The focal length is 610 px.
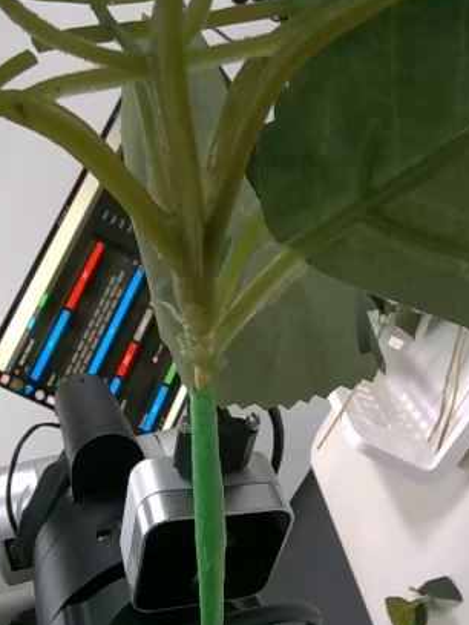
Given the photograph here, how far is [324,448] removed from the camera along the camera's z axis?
39.24 inches

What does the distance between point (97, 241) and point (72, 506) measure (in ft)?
5.759

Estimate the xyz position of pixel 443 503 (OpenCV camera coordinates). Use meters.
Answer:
(0.231, 0.211, 0.659)

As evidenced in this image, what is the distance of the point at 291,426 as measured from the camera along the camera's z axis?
2555 millimetres

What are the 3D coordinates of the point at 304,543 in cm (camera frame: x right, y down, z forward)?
(29.1, 95.9, 243.5)

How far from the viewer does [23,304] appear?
1858 mm

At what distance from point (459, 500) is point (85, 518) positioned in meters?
0.515

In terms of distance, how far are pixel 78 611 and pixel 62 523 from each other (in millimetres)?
57

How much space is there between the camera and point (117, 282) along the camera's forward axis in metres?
1.938

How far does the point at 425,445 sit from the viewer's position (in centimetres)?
70.8

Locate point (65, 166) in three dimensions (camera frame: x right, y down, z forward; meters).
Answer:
(-0.604, -0.517, 2.176)

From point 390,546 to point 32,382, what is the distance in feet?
4.615

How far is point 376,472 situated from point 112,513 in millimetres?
641

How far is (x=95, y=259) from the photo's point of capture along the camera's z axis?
1.931m

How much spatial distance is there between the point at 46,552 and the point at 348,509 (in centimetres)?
66.7

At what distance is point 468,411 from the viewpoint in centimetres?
63.0

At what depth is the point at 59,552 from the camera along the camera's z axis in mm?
226

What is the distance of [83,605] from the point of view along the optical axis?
0.193 m

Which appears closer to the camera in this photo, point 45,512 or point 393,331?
point 45,512
